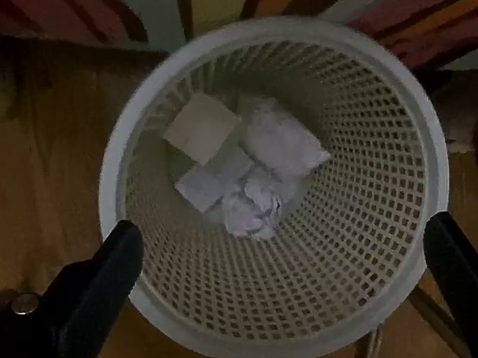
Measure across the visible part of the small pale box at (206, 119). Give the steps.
Real size ≈ 5.7 cm
Edge pixels: (183, 152), (221, 101)
Size in pixels = √((221 - 183)² + (152 - 101)²) = 64 px
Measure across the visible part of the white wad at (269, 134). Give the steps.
Real size ≈ 8.5 cm
Edge pixels: (247, 115), (311, 170)
Size in pixels = √((311 - 247)² + (170 - 115)²) = 84 px
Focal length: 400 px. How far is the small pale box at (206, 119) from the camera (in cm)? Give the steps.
Depth = focal length × real size / size in pixels = 400 × 5.7 / 64 = 35.6 cm
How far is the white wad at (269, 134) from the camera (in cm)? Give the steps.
Depth = focal length × real size / size in pixels = 400 × 8.5 / 84 = 40.5 cm
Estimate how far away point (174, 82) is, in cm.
23.5
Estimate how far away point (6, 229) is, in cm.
39.7
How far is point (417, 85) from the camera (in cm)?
27.5
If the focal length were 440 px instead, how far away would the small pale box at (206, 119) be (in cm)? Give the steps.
Depth = focal length × real size / size in pixels = 440 × 5.7 / 64 = 39.2 cm
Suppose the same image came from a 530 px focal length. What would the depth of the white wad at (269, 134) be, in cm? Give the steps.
Depth = focal length × real size / size in pixels = 530 × 8.5 / 84 = 53.6 cm
